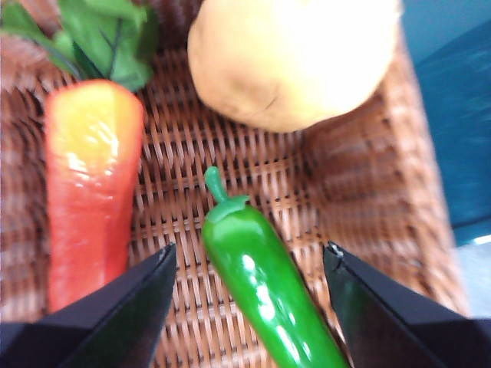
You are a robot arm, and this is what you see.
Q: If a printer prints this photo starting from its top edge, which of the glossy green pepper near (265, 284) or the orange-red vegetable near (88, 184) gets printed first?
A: the orange-red vegetable
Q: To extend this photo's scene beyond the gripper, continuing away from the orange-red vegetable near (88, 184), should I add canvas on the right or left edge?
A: right
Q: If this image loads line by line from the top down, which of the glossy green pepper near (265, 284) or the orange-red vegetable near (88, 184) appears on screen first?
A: the orange-red vegetable
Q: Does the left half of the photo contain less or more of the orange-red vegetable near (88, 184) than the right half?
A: more
